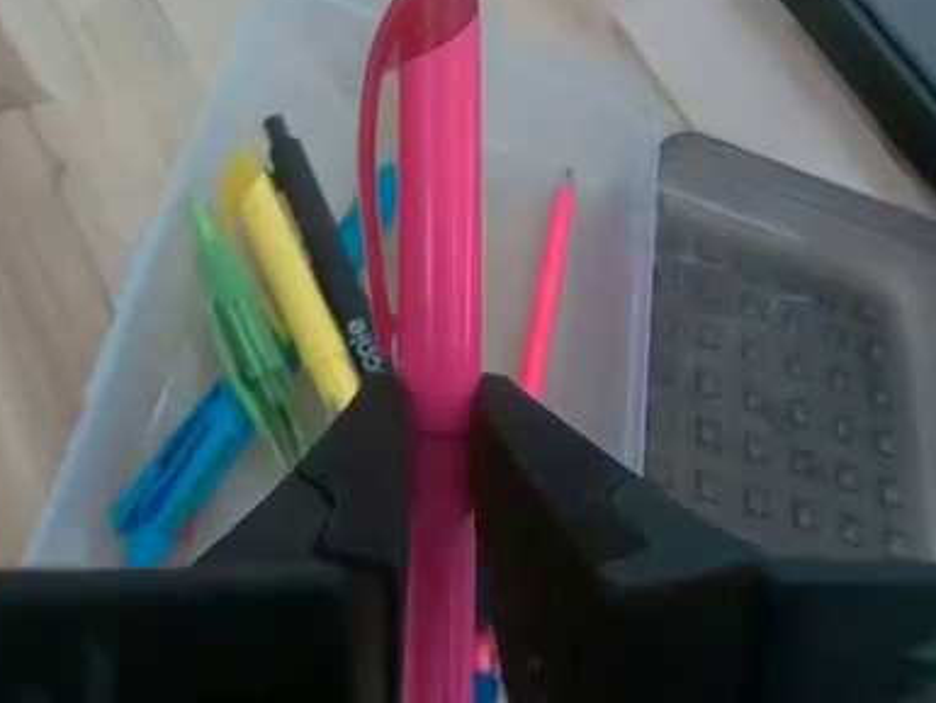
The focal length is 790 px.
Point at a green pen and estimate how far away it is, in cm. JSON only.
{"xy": [246, 341], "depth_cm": 19.5}
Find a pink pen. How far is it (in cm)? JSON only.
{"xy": [431, 30], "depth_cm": 10.1}
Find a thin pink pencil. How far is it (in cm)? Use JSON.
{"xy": [560, 220], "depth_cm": 25.7}
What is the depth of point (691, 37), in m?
0.332
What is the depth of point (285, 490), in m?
0.072
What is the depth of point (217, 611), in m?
0.035
